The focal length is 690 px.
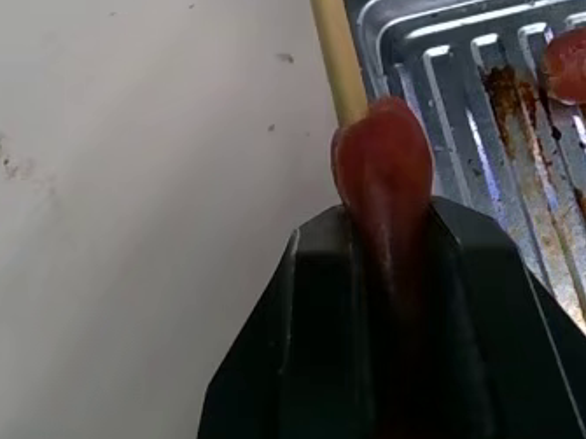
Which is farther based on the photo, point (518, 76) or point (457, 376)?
point (518, 76)

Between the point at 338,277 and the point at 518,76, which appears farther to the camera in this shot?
the point at 518,76

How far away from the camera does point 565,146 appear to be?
0.159m

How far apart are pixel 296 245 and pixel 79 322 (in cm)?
10.2

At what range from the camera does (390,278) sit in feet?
0.268

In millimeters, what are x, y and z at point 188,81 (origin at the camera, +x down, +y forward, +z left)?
(-36, 178, 27)

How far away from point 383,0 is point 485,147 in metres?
0.045

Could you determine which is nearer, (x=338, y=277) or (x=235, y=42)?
(x=338, y=277)

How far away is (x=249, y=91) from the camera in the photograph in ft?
0.574

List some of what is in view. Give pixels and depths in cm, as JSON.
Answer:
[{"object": "sausage", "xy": [383, 186], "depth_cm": 8.3}]

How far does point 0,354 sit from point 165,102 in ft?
0.231

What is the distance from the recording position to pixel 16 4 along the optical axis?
192 millimetres

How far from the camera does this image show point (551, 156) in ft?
0.522

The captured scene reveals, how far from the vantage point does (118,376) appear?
16.2 cm

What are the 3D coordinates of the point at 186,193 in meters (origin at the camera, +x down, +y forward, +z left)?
(-0.007, 0.171, 0.026)

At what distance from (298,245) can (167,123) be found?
0.346 ft

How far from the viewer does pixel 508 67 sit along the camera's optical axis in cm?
16.5

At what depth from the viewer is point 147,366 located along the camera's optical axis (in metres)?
0.162
